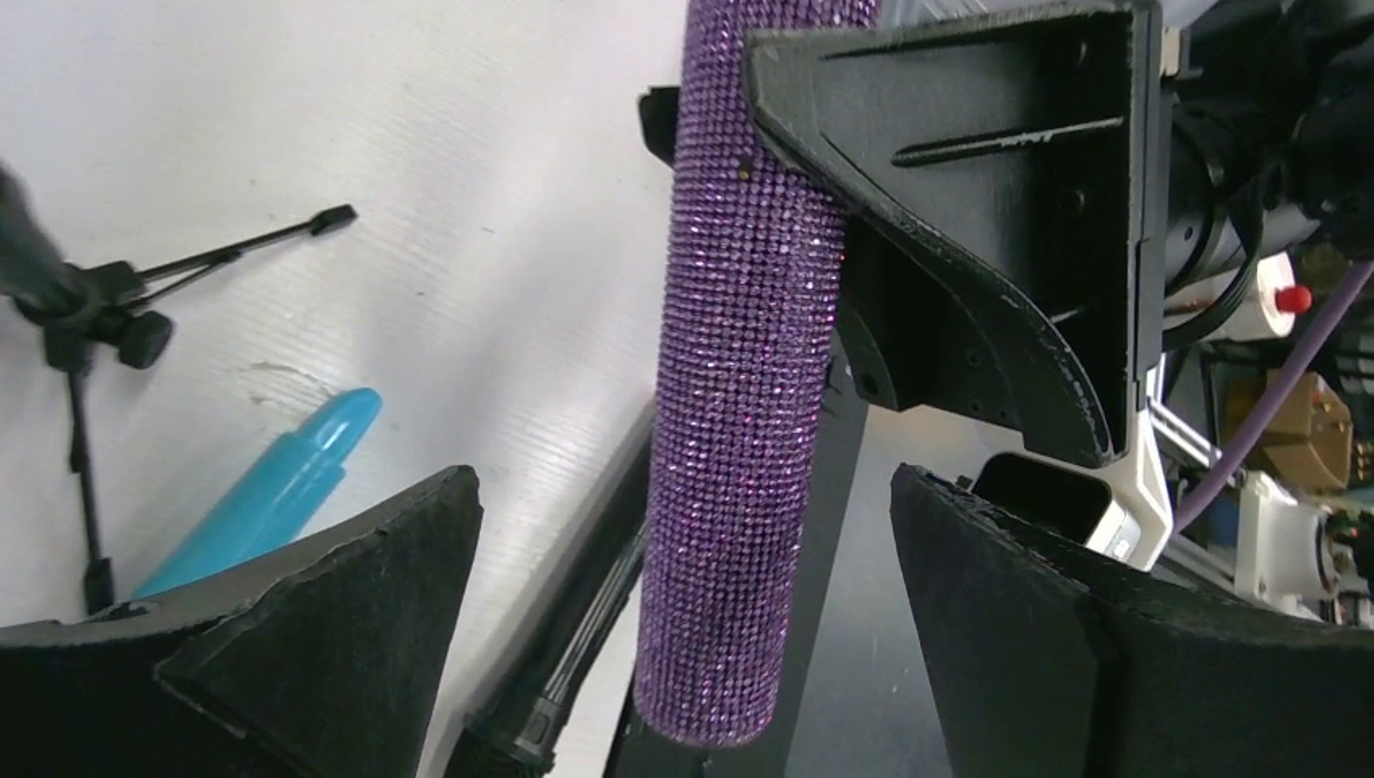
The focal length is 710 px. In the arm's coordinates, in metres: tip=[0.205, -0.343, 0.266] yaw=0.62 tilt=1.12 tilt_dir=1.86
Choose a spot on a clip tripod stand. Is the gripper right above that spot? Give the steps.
Clip tripod stand: at (88, 303)
Where the gripper would land: (689, 483)
Gap right in the picture ≈ -0.125 m
Gap up in the picture ≈ 0.059 m
Picture right, in the arm's axes = (cos(yaw), sin(yaw)) = (cos(0.62), sin(0.62)) = (0.814, 0.581)
Picture up, in the arm's axes = (-sin(yaw), cos(yaw)) = (-0.581, 0.814)
Move = gap right × picture right + gap up × picture up = -0.125 × (0.814, 0.581) + 0.059 × (-0.581, 0.814) = (-0.136, -0.025) m
Goal = tip + move = (0.205, -0.343) + (-0.136, -0.025) = (0.069, -0.368) m
Length of the move = √((-0.136)² + (-0.025)²) = 0.138 m
Lined up (within 0.02 m)? 0.138 ≥ 0.02, so no
